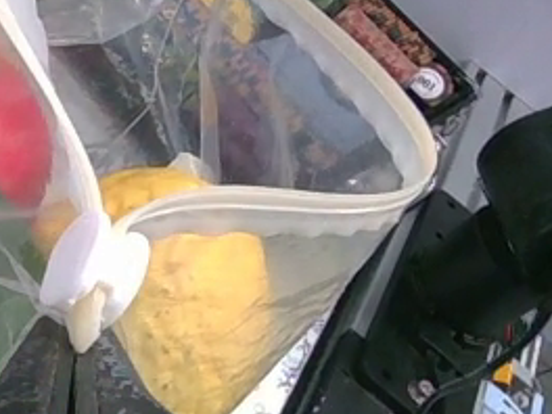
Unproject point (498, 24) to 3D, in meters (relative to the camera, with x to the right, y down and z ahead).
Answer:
(0.182, -0.155, 0.819)

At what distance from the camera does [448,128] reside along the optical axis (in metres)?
0.676

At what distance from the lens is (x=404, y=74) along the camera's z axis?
670 millimetres

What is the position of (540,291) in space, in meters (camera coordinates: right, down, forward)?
(0.134, 0.045, 0.507)

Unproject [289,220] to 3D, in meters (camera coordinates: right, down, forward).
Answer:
(0.002, 0.003, 0.174)

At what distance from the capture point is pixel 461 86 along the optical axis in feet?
2.368

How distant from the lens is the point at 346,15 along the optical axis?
0.670 metres

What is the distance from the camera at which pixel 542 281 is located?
19.70 inches

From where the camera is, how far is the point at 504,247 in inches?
20.46

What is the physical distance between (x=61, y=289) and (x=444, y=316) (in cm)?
44.2

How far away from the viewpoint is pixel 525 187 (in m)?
0.484

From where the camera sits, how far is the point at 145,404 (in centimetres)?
10.3

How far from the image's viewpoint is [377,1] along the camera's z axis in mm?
709
